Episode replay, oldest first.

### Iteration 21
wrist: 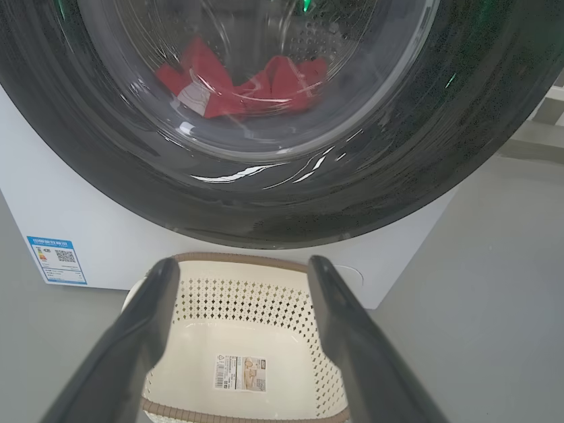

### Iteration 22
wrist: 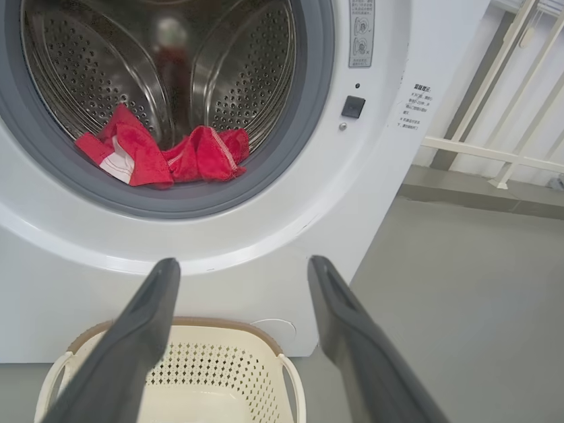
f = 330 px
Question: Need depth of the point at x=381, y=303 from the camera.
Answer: 846 mm

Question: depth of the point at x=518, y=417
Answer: 688 mm

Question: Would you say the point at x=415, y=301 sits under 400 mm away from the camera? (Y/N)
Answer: N

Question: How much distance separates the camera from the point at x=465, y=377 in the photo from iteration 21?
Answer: 574 mm

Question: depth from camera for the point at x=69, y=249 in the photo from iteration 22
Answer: 374 mm

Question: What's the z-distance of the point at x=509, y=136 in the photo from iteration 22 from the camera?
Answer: 1473 mm

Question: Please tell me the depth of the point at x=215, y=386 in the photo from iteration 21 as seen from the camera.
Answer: 438 mm

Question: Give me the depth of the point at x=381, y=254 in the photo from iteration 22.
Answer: 1036 mm

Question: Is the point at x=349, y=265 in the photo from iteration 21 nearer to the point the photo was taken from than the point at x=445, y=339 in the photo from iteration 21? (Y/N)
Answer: Y

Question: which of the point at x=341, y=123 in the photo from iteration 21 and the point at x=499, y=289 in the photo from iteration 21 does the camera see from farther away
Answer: The point at x=499, y=289 in the photo from iteration 21

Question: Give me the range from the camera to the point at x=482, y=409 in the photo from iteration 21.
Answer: 537 mm

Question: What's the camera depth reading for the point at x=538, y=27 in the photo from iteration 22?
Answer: 1234 mm

